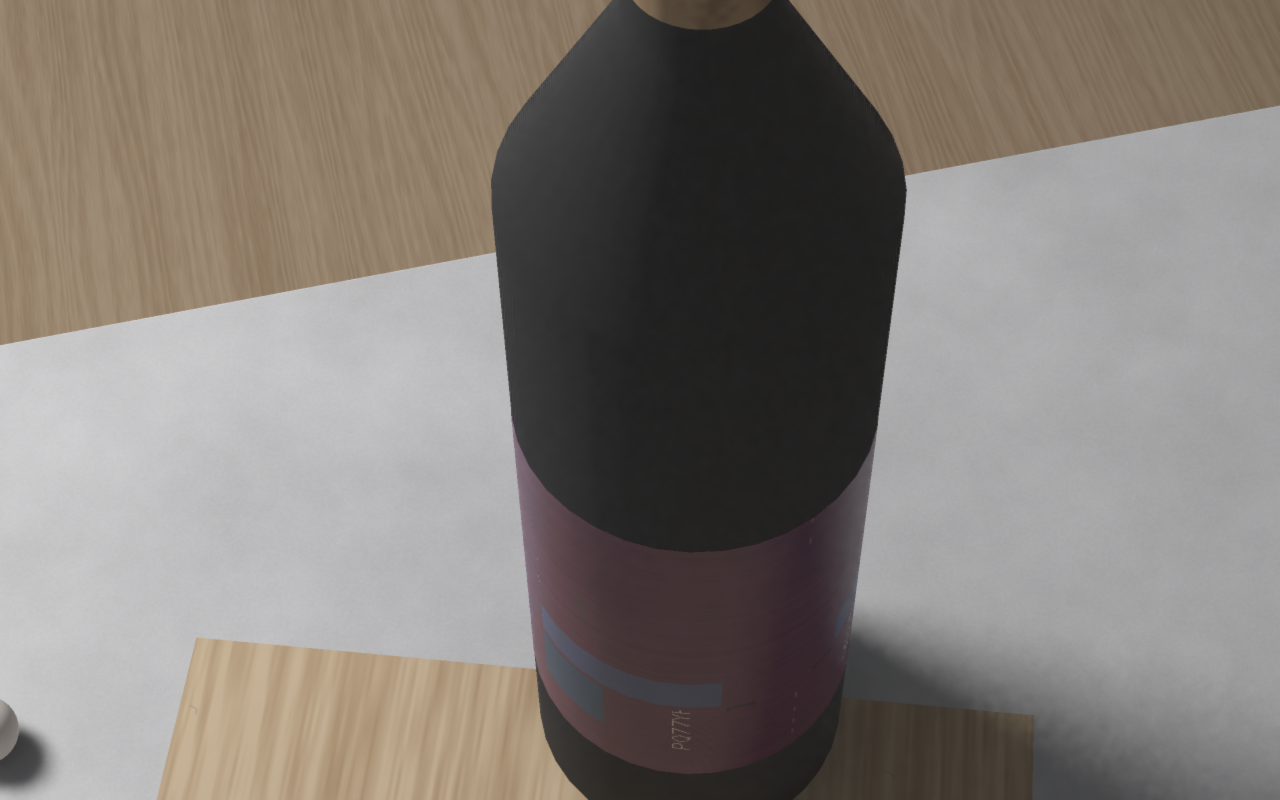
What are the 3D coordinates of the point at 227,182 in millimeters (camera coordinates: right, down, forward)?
(-316, -167, 1808)

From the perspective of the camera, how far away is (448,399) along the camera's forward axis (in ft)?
2.466

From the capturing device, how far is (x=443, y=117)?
1844 millimetres

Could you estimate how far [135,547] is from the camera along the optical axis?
721mm

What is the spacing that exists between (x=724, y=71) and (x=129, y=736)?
0.330 m

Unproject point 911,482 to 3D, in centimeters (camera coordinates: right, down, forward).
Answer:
(8.4, 2.6, 73.2)

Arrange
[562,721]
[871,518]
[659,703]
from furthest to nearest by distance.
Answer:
1. [871,518]
2. [562,721]
3. [659,703]

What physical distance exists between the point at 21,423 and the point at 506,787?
203 mm

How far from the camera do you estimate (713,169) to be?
45.6cm

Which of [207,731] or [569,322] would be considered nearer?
[569,322]

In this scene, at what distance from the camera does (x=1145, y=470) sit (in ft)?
2.407

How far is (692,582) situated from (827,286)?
0.332 ft

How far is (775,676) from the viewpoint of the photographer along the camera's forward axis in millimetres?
597

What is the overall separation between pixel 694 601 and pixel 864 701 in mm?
148

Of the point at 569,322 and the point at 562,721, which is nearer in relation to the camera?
the point at 569,322

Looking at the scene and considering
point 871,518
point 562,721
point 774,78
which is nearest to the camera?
point 774,78

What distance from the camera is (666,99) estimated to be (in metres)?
0.450

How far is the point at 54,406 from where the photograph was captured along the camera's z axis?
752mm

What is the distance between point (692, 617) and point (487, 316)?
0.758ft

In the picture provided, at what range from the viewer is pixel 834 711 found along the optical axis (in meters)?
0.659

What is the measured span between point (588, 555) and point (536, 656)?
0.100m

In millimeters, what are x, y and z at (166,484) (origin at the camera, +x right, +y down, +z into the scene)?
(-147, 26, 734)
